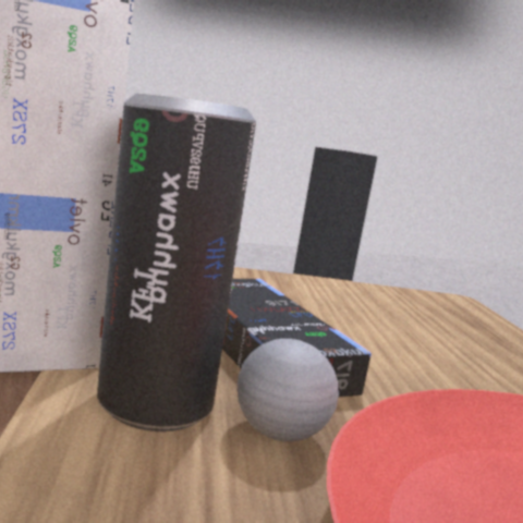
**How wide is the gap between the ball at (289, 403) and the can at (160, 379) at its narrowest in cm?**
0.9

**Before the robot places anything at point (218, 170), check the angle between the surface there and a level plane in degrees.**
90

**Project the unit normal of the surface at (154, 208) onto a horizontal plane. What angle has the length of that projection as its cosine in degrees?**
0

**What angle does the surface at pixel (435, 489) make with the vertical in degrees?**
90

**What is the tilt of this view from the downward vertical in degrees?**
77

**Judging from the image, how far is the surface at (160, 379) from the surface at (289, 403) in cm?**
5.1

